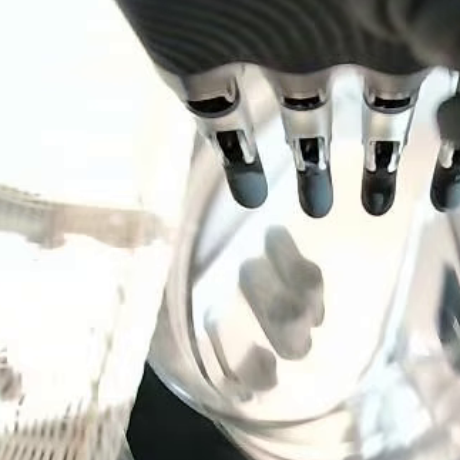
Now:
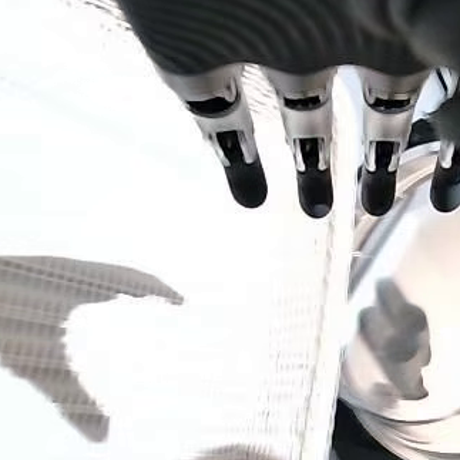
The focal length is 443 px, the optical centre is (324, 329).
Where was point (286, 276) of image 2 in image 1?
[87, 193]
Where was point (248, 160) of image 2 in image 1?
on the gripper
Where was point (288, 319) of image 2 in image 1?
[82, 260]
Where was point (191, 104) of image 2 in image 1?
on the gripper
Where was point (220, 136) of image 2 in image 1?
on the gripper
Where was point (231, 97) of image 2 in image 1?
on the gripper
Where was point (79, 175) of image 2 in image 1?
out of view
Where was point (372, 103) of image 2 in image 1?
on the gripper
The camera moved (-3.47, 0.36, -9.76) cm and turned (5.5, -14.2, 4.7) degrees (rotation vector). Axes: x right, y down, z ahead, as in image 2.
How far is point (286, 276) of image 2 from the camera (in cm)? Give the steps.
In image 1: (87, 193)
Lens distortion: small
Without the rotation = (87, 193) rotated by (-5.5, 14.2, -4.7) degrees = (210, 262)
Shift in x = 210 - 286 = -76 px
Pixels from centre = 210 - 324 = -114 px
Depth = (focal length * move right - pixels from centre * move ahead) / shift = (443 * (-3.47) - (-114) * (-9.76)) / (-76) = (-1537.21 - 1112.64) / (-76) = -2649.85 / (-76) = 34.9 cm
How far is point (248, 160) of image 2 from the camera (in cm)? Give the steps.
In image 1: it moves with the camera, so can't triangulate
Estimated depth ≈ 14.3 cm
